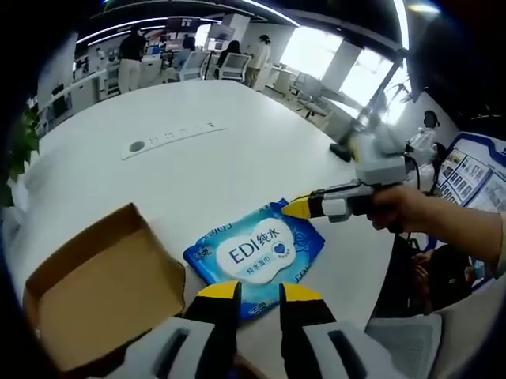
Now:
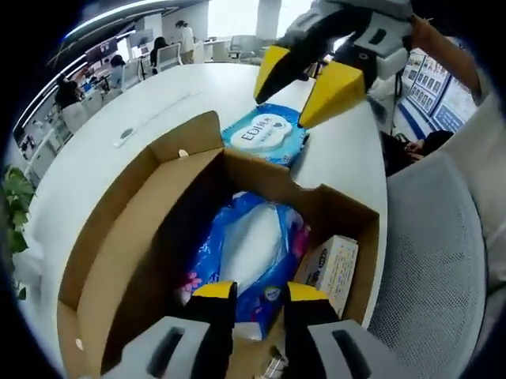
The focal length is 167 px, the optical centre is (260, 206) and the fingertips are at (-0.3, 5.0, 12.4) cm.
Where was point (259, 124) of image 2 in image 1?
[259, 238]
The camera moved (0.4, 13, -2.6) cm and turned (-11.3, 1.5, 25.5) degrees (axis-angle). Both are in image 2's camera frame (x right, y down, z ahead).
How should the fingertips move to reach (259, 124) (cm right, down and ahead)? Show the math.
In image 1: (259, 238)
Lens distortion: too large to triangulate
Estimated depth: about 24.5 cm
Right of the camera: about -0.2 cm
Down from the camera: about -13.2 cm
From the fingertips = (right, down, depth) - fingertips = (-0.2, -13.2, 24.5) - (-0.3, 5.0, 12.4) = (0.1, -18.2, 12.1) cm
Between the fingers? no
